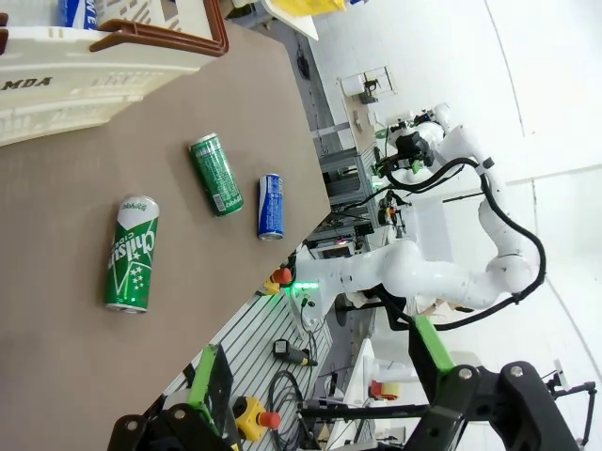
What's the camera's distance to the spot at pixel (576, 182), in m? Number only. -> 3.23
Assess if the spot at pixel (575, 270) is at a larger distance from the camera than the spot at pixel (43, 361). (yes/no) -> yes
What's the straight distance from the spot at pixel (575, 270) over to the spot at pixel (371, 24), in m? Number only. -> 4.02
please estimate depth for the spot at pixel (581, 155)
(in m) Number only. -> 3.09
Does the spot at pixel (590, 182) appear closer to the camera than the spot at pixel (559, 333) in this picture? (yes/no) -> no
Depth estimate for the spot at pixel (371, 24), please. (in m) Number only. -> 3.72
